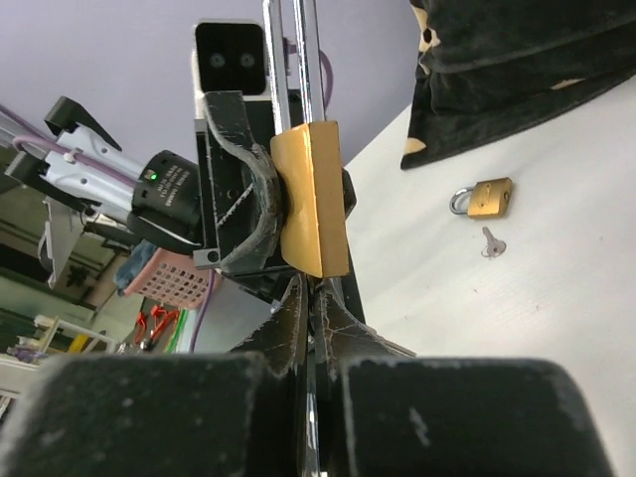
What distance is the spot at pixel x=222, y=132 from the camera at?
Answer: 18.8 centimeters.
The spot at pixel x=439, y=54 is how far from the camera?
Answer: 48.3 centimeters.
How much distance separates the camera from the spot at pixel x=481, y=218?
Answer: 44.9 centimeters.
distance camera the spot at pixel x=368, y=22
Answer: 65.3 centimeters.
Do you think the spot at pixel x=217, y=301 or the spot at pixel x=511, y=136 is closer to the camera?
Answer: The spot at pixel x=511, y=136.
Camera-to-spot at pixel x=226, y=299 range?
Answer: 89.8 centimeters.
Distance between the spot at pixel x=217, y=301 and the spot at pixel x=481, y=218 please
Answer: 67.0 centimeters.
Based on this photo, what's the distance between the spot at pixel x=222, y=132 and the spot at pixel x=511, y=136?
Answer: 41.4 centimeters.
